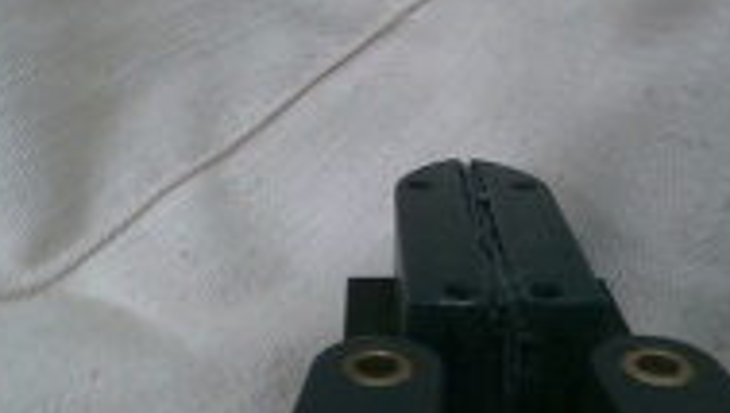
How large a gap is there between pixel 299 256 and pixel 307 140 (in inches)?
0.78

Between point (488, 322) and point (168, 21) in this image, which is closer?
point (488, 322)

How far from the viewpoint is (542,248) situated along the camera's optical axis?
0.085m

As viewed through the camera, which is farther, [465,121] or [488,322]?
[465,121]

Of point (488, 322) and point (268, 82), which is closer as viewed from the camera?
point (488, 322)

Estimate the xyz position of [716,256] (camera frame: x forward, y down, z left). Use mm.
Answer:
(95, 6, -40)

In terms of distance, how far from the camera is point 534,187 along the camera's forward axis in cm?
9.8

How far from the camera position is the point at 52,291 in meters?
0.122

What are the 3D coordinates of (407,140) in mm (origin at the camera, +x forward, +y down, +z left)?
(124, -10, -6)

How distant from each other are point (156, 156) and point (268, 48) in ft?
0.081

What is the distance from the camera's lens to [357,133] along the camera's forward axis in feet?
0.416

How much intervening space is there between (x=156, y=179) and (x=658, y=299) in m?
0.077

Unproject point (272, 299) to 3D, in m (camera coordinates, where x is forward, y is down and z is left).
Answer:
(0.114, 0.012, 0.012)

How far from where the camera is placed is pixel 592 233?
4.05 inches

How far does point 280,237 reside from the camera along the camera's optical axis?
12.1cm

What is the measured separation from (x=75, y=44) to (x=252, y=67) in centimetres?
3.0

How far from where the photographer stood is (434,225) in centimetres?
9.1

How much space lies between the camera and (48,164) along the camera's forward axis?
0.135 meters

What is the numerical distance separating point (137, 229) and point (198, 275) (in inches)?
0.58

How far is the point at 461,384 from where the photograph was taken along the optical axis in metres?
0.079

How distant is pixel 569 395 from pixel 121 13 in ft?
0.317
